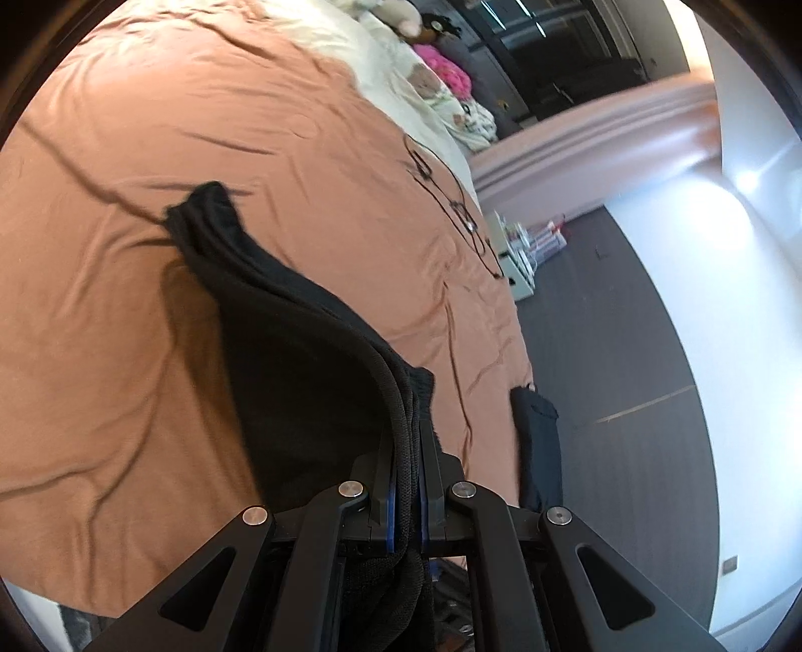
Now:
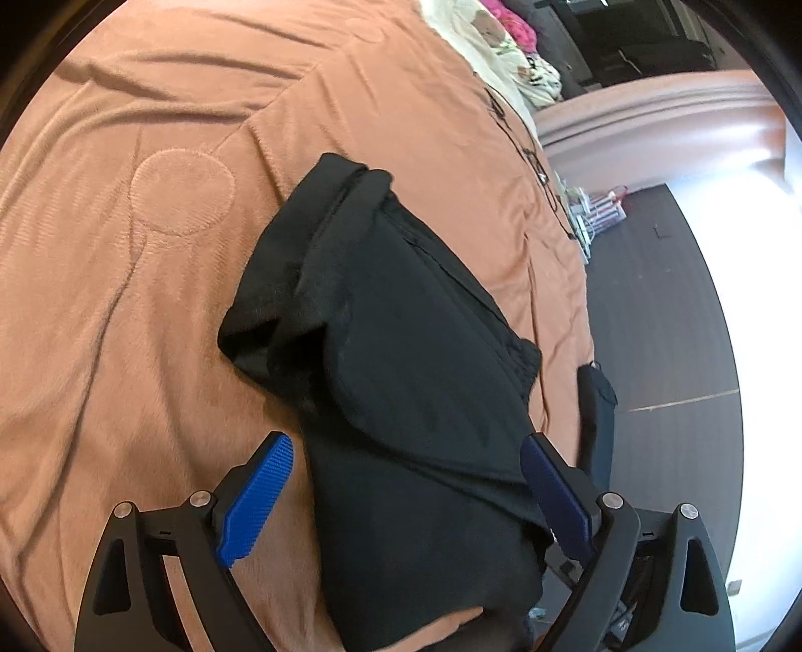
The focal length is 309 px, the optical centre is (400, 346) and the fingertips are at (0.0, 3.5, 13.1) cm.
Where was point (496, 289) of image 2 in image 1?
[408, 335]
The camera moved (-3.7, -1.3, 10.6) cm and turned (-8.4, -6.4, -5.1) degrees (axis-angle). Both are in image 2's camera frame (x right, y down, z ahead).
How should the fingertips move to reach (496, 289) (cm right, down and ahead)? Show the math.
In image 1: (408, 335)
Lens distortion: too large to triangulate
Depth by eye ≈ 31.7 cm
Right of the camera ≈ 10.4 cm
Down from the camera ≈ -6.2 cm
From the fingertips = (right, down, depth) − fingertips = (10.4, -6.2, 31.7) − (0.0, 3.5, 13.1) = (10.4, -9.7, 18.6) cm
Between the fingers? no
